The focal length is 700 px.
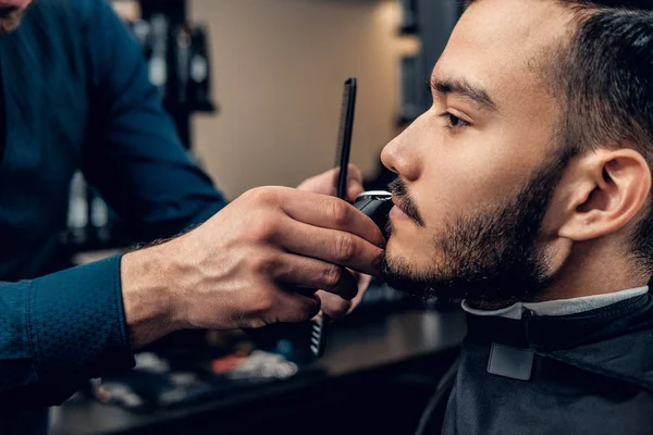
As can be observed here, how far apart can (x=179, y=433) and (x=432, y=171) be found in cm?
145

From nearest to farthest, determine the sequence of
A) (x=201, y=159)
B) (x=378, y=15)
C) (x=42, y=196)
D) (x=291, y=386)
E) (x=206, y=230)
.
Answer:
(x=206, y=230)
(x=42, y=196)
(x=291, y=386)
(x=201, y=159)
(x=378, y=15)

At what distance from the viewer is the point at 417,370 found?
2.84 meters

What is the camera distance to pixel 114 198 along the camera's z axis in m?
1.76

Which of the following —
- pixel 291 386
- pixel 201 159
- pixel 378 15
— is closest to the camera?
pixel 291 386

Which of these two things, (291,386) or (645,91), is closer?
(645,91)

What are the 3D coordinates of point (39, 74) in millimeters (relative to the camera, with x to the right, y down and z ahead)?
(-648, -324, 1578)

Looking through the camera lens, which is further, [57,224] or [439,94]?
[57,224]

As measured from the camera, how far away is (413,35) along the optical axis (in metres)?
4.24

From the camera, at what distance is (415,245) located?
3.86ft

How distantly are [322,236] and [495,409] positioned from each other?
1.44ft

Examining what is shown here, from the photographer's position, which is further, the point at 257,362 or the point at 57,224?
the point at 257,362

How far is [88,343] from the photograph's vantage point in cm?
111

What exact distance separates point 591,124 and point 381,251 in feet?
1.28

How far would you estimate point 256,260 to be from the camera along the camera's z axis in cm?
103

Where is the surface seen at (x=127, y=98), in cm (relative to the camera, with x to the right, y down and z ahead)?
(-50, -30, 175)

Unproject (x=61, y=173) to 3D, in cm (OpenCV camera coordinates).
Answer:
(-61, -10, 159)

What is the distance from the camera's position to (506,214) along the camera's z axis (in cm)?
115

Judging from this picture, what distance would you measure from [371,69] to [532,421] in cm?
345

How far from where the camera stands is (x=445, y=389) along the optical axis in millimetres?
1337

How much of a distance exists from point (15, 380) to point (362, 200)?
0.64 meters

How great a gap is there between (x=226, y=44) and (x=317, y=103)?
0.67 meters

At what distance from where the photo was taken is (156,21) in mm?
2793
